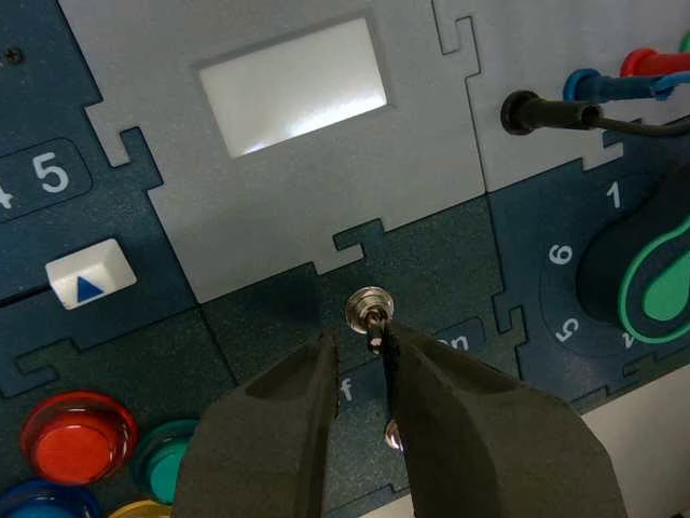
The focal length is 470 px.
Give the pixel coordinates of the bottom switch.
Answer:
(395, 434)

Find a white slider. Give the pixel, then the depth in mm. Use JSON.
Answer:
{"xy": [88, 276], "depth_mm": 116}

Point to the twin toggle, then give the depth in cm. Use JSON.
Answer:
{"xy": [369, 309], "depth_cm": 15.2}

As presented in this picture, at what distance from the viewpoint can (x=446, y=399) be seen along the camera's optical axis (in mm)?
87

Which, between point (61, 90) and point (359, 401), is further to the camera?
point (359, 401)

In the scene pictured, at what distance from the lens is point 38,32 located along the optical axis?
11.0cm

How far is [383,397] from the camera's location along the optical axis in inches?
6.67

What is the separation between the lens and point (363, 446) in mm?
174

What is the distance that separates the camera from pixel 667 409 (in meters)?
0.340

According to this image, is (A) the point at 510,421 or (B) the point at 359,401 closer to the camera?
(A) the point at 510,421

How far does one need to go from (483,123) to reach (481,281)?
5.3 centimetres

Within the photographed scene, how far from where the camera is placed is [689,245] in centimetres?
16.0

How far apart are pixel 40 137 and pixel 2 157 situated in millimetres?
11

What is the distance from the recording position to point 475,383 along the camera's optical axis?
0.094 meters

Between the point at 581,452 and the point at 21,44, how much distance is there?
0.146 meters

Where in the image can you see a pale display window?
[292,85]

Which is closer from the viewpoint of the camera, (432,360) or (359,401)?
(432,360)

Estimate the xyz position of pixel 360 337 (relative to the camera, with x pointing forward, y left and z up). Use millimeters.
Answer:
(159, -5, -27)

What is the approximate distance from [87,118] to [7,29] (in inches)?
0.99

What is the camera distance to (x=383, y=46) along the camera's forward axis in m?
0.133

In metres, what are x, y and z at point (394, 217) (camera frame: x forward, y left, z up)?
(0.149, -0.015, 0.013)
